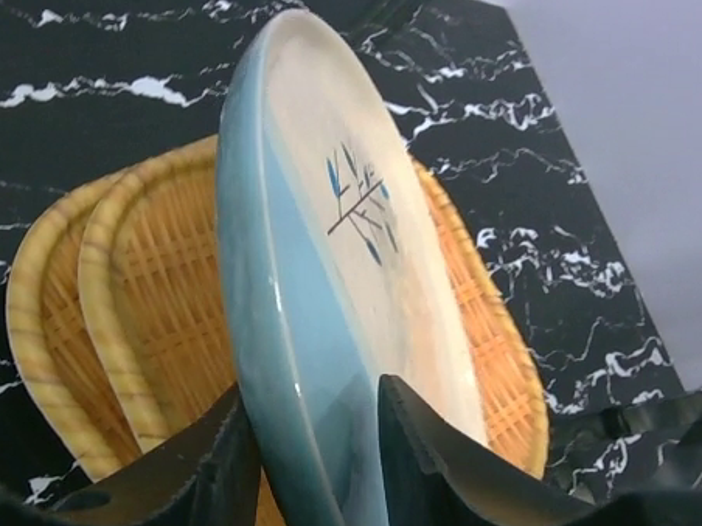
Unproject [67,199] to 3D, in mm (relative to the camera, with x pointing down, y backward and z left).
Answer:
(-22, -210, 99)

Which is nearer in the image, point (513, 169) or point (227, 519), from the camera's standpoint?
point (227, 519)

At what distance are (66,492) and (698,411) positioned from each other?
380mm

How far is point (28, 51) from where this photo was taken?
255 millimetres

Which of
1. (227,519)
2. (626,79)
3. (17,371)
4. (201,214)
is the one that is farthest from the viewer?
(626,79)

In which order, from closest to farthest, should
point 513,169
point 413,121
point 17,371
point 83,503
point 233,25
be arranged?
1. point 83,503
2. point 17,371
3. point 233,25
4. point 413,121
5. point 513,169

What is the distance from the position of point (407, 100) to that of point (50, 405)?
0.319m

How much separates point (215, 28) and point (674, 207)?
39.6 cm

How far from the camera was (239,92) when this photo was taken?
0.135 m

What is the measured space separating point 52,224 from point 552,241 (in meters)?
0.375

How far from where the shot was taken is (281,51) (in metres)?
0.171

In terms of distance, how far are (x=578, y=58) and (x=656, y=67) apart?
0.222 feet

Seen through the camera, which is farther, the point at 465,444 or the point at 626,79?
the point at 626,79

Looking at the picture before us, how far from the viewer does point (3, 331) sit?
0.204 m

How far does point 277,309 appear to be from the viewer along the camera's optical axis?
11.4 centimetres

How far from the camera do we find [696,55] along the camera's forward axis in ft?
1.617

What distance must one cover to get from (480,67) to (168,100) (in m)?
0.306

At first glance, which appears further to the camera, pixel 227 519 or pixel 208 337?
pixel 208 337

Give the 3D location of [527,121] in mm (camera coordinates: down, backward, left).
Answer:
(-119, -532, -149)

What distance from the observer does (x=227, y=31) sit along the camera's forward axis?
1.110 ft

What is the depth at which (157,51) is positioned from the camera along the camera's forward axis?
300mm

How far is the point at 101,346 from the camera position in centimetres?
18.8

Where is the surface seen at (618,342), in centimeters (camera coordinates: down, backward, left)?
(6.3, -48.4, -21.1)
